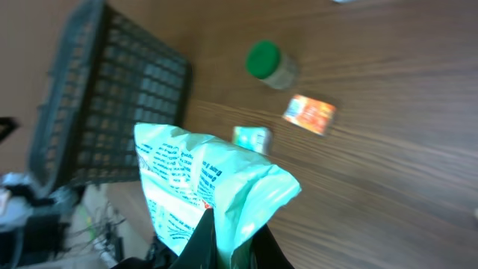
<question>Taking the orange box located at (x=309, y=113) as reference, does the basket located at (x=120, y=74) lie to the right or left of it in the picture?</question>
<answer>left</answer>
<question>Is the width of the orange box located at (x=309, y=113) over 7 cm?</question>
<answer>no</answer>
